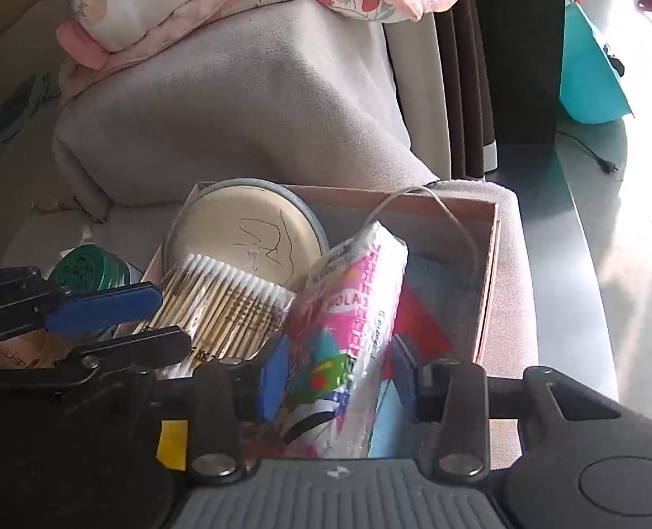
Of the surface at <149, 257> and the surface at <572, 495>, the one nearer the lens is the surface at <572, 495>.
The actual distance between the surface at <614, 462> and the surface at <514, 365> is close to 18.0 cm.
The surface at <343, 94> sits 24.2 cm from the camera.
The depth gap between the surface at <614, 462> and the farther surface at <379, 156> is 20.3 cm.
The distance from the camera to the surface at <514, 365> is 21.7 cm.
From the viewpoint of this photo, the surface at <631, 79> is 101.6 cm away.
